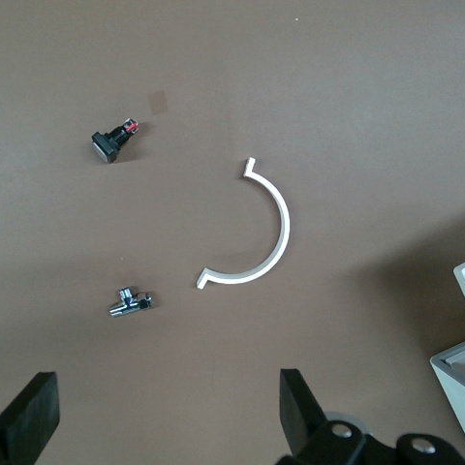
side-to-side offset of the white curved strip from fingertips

Right: 2.8 centimetres.

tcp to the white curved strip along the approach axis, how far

36.0 centimetres.

